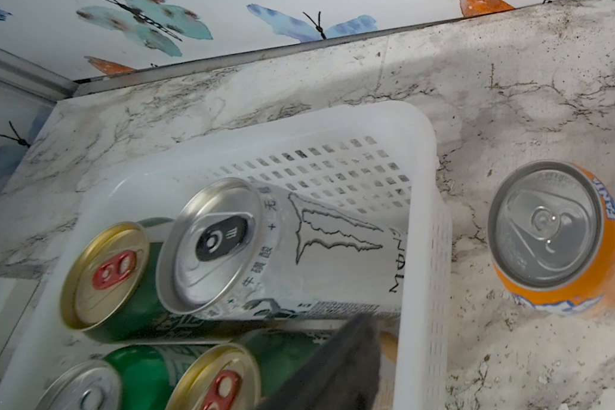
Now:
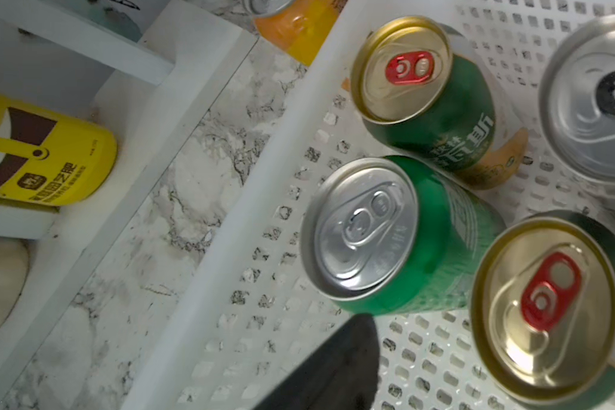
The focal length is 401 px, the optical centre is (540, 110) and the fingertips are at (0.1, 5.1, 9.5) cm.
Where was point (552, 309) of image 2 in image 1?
out of view
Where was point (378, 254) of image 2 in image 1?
out of view
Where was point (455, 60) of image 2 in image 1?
[152, 247]
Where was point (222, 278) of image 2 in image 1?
out of view
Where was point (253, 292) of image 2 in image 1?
out of view
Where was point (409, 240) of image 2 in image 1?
out of view
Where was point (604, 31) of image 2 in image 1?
[208, 198]
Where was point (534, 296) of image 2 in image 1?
out of view
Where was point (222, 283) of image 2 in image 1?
out of view
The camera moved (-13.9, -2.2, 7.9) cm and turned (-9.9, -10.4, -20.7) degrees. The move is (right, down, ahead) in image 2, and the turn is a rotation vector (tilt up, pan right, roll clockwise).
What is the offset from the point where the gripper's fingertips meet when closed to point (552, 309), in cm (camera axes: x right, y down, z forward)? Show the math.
In image 1: out of view, so can't triangulate
Depth ~ 13.5 cm
Right of the camera ~ 0.4 cm
Down from the camera ~ 6.2 cm
From the fingertips = (right, down, depth) - fingertips = (0.4, 6.2, 13.5) - (0.1, 5.1, 9.5) = (0.3, 1.1, 4.0) cm
Between the fingers? no
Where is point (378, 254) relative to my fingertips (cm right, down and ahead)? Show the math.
In image 1: out of view, so can't triangulate
Depth ~ 16.0 cm
Right of the camera ~ -6.5 cm
Down from the camera ~ 5.3 cm
From the fingertips = (right, down, depth) - fingertips = (-6.5, 5.3, 16.0) - (0.1, 5.1, 9.5) = (-6.6, 0.2, 6.5) cm
Between the fingers? no
